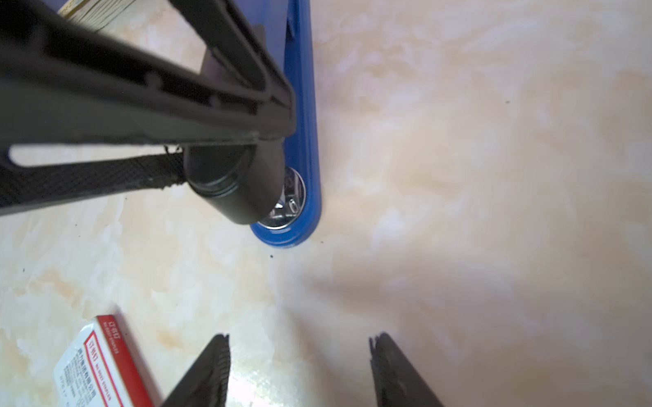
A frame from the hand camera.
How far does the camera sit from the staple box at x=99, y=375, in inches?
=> about 5.2 inches
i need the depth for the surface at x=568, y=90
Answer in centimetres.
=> about 11.3 centimetres
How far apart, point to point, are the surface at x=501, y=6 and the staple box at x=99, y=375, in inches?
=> about 9.9 inches
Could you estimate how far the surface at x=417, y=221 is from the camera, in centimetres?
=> about 11.7 centimetres
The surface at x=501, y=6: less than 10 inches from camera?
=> yes
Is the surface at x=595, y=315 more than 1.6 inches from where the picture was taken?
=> yes
